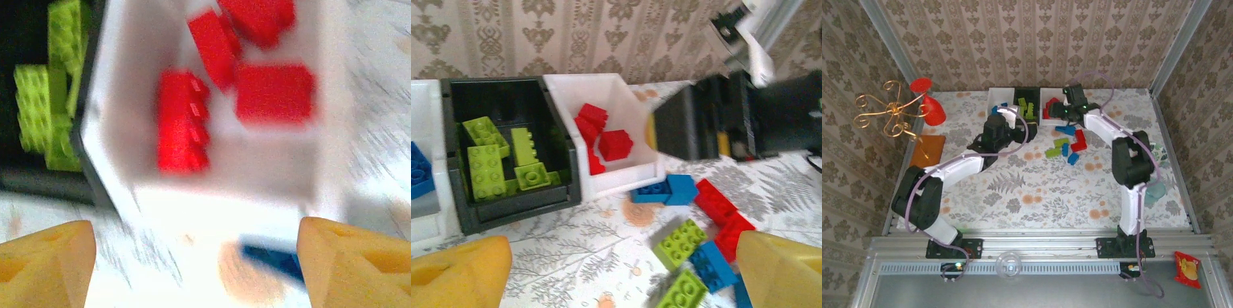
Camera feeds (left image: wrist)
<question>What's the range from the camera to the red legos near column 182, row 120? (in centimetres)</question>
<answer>The red legos near column 182, row 120 lies at roughly 18.9cm from the camera.</answer>
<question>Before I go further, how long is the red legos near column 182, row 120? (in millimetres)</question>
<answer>From one end to the other, the red legos near column 182, row 120 is roughly 62mm.</answer>
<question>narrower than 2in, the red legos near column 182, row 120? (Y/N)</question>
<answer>Y.</answer>
